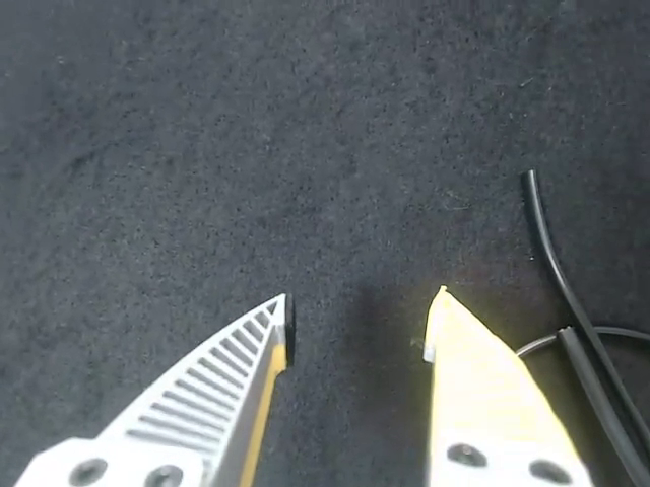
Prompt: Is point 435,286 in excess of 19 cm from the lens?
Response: No

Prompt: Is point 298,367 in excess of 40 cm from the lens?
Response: No

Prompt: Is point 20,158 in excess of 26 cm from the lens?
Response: No

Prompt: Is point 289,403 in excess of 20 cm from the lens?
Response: No

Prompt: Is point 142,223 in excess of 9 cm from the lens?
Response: Yes

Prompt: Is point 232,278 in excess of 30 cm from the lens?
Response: No

